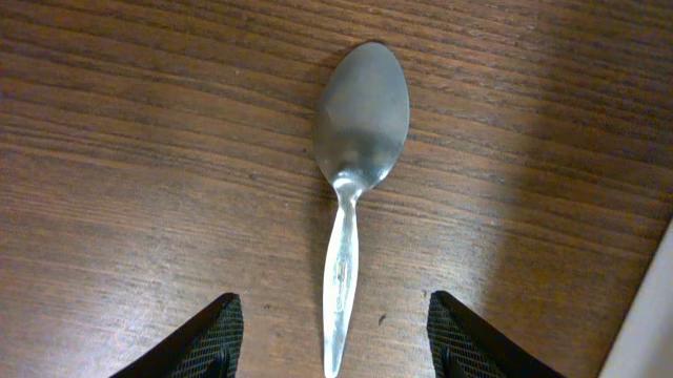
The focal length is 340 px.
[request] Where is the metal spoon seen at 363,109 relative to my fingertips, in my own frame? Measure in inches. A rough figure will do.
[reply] 0 inches right; 2 inches up; 1 inch forward
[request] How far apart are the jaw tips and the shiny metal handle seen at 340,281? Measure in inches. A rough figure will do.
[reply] 1 inch
